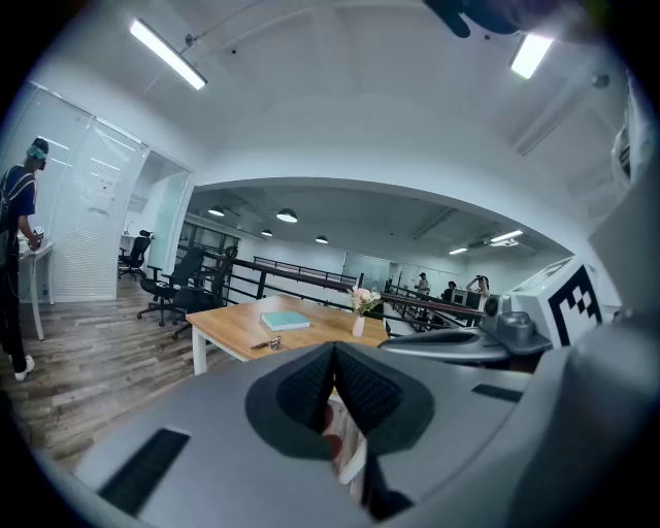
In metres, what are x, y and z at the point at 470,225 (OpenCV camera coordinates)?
(4.338, -1.226, 3.775)

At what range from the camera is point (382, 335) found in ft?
3.122

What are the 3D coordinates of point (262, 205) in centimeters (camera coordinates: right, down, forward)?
(-265.2, -232.6, 561.9)

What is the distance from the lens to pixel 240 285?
20.113 ft

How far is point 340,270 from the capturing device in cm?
616.3

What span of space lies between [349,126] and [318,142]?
1.519 feet

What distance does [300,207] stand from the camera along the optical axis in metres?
5.408

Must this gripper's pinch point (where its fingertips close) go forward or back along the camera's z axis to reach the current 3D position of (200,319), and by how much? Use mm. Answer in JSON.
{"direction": "forward", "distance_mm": 473}

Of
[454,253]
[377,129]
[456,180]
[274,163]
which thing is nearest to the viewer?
[456,180]

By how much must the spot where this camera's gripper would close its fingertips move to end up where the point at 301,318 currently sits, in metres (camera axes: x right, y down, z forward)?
(-0.178, 0.266, 0.788)

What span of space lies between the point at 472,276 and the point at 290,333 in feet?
22.745

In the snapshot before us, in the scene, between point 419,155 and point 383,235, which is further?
point 383,235

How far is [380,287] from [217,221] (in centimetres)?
675.4

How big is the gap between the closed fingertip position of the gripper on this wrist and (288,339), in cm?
65.5

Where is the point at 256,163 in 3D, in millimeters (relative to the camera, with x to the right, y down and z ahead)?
(-1060, -1460, 1885)

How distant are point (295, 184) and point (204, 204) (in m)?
4.565

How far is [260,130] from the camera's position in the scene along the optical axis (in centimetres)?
194.9

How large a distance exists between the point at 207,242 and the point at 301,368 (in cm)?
729.5

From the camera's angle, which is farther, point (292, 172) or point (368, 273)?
point (368, 273)

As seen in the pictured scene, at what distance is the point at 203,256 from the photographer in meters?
1.964

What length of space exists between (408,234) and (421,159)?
4.804 m

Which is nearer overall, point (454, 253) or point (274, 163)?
point (274, 163)

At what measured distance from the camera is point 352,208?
4.860 metres

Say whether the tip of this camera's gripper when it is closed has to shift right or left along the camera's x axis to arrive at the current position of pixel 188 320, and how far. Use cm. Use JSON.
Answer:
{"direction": "left", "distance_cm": 66.5}

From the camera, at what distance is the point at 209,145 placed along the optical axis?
209.9 centimetres

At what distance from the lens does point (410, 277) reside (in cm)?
566.0

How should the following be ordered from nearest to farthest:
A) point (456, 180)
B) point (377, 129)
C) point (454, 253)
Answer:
point (456, 180), point (377, 129), point (454, 253)
